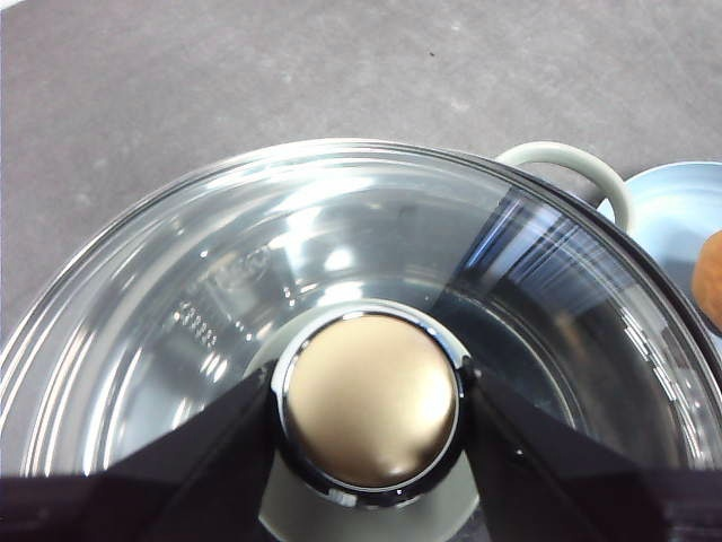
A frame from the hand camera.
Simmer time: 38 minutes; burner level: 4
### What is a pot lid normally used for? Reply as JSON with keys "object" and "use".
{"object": "pot lid", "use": "covering a pot to keep in heat and steam"}

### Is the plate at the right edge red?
No, the plate at the right edge is light blue.

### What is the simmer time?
38 minutes

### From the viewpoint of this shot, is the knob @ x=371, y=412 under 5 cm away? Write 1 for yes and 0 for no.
0

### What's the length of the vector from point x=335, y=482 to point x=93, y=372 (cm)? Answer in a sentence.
The distance from point x=335, y=482 to point x=93, y=372 is 11.1 cm.

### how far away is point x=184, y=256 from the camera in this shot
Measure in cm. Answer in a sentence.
In this image, the depth of point x=184, y=256 is roughly 18.4 cm.

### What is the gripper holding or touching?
The gripper's dark fingers are at the knob of a clear lid.

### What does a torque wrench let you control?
It lets you control how much turning force is applied to a bolt or nut.

